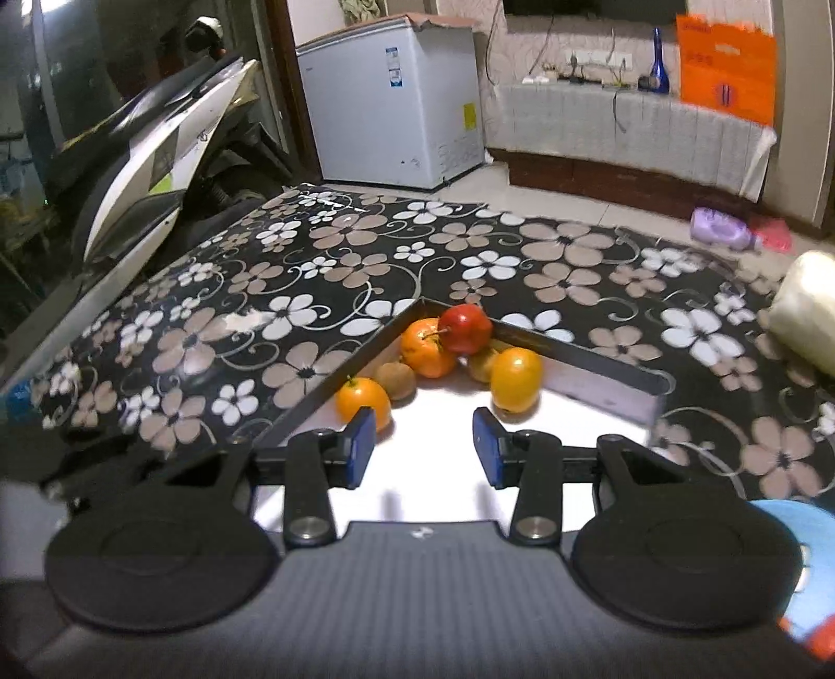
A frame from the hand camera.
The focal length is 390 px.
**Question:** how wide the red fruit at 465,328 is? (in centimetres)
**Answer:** I'd say 3.2 cm.

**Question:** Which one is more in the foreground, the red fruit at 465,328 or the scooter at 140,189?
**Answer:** Looks like the red fruit.

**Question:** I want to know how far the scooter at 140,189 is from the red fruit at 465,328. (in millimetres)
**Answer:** The distance is about 1019 mm.

